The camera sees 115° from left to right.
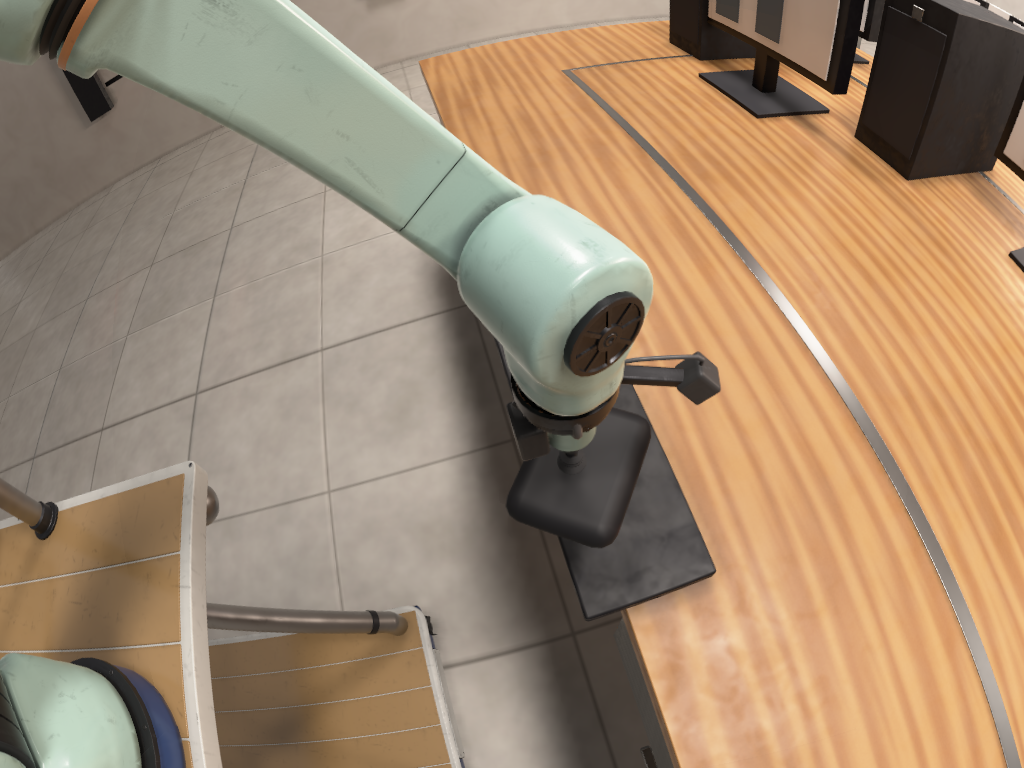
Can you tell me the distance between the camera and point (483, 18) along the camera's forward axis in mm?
3575

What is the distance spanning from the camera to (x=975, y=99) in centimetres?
68.4

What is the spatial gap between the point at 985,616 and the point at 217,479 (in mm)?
2019

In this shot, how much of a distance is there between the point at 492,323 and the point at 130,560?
1.476 ft

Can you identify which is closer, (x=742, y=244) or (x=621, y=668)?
(x=742, y=244)

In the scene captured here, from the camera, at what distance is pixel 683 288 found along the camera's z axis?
745 mm

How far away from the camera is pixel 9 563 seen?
1.298 feet

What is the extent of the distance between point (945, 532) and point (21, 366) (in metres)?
4.185

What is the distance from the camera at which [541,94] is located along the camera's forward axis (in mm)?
1207

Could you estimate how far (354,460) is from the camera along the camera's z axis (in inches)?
61.22

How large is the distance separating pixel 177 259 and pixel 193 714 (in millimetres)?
2902

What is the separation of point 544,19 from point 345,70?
15.418 ft

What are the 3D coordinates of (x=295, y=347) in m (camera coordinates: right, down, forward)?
(-0.852, -0.144, 1.879)

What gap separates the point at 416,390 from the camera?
1679mm

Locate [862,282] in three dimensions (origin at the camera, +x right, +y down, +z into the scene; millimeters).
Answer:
(593, -172, 709)

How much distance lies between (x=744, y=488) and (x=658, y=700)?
0.264 metres

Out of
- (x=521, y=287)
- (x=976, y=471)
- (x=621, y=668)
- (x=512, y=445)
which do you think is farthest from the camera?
(x=512, y=445)

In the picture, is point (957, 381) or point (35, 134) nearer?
point (957, 381)

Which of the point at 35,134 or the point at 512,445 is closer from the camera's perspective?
the point at 512,445

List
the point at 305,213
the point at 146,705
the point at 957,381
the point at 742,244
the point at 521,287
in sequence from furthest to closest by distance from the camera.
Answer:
the point at 305,213, the point at 742,244, the point at 957,381, the point at 146,705, the point at 521,287

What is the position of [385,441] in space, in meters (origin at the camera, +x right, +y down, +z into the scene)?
(-0.403, 0.183, 1.581)

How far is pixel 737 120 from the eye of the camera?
3.414ft

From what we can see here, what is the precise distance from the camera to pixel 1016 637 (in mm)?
359
